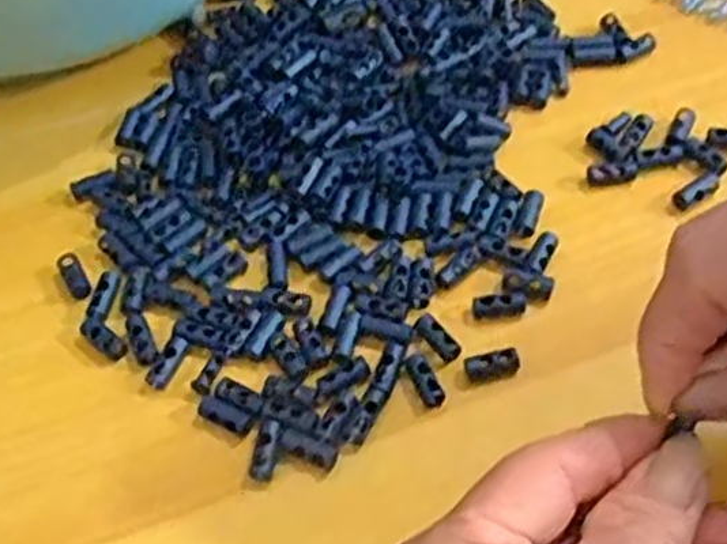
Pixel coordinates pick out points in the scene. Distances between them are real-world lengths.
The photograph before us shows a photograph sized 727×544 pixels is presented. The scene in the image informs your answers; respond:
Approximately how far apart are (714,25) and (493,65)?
0.108m

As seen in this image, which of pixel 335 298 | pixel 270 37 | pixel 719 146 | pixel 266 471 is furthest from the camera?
pixel 270 37

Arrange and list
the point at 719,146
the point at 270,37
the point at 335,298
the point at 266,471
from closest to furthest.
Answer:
1. the point at 266,471
2. the point at 335,298
3. the point at 719,146
4. the point at 270,37

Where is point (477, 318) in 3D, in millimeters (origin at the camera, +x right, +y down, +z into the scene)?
(40, 17, 323)

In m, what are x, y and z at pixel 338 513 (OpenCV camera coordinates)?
(-0.008, 0.075, 0.284)

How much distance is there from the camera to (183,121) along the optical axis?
380mm

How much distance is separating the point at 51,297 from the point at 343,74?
15.2 centimetres

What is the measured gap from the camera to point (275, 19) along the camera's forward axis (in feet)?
1.375

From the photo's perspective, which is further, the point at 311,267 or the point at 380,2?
the point at 380,2

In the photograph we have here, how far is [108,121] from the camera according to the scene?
1.290 ft

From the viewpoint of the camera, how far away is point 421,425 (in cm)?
30.1

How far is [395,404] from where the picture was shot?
30.6 cm

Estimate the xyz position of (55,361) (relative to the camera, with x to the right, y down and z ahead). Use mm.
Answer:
(-109, 32, 324)

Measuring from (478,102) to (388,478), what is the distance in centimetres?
16.8

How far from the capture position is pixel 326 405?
0.300 m

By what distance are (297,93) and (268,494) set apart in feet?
0.569

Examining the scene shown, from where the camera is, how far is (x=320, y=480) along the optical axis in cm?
29.1

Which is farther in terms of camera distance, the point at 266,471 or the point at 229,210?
the point at 229,210

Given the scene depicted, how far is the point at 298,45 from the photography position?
0.404m

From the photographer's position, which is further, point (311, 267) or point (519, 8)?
point (519, 8)

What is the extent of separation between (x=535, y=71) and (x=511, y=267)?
4.09 inches

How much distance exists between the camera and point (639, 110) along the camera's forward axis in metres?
0.379
